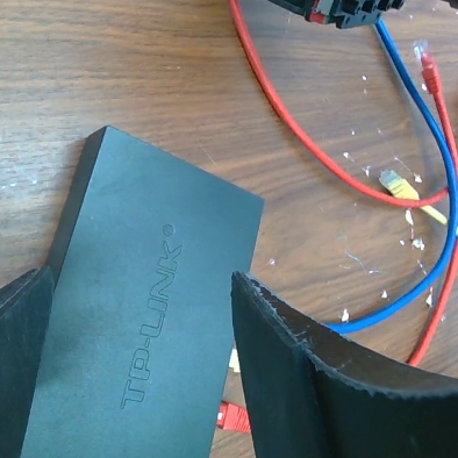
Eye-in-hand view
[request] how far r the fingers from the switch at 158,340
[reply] 72 mm
